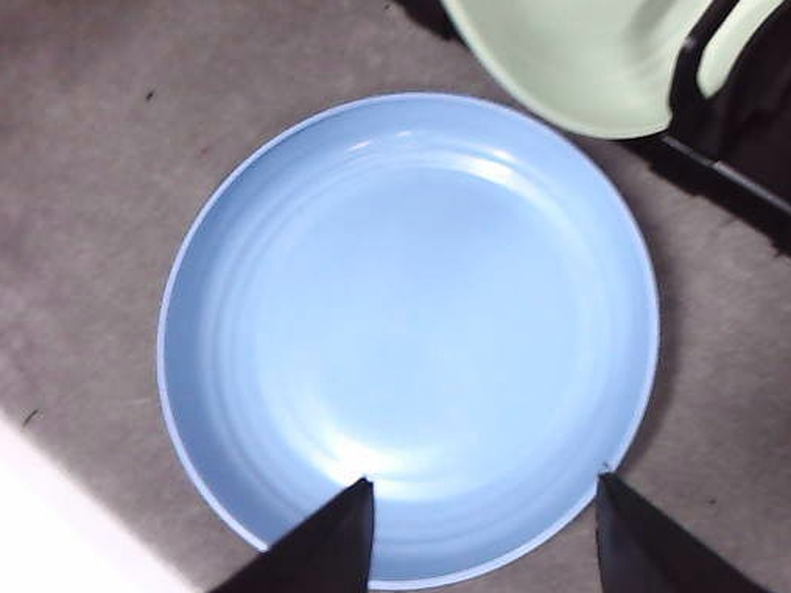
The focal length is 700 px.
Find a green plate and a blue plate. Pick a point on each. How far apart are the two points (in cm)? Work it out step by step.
Green plate: pixel (594, 38), depth ≈ 28.2 cm
Blue plate: pixel (407, 333), depth ≈ 30.1 cm
Offset in the image plane ≈ 14.2 cm
Depth offset = 30.1 - 28.2 = 1.9 cm
Distance = √(offset in the image plane² + depth offset²) = √(14.2² + 1.9²) = 14.3 cm
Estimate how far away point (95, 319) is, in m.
0.319
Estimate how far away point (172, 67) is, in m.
0.344
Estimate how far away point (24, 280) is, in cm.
32.7
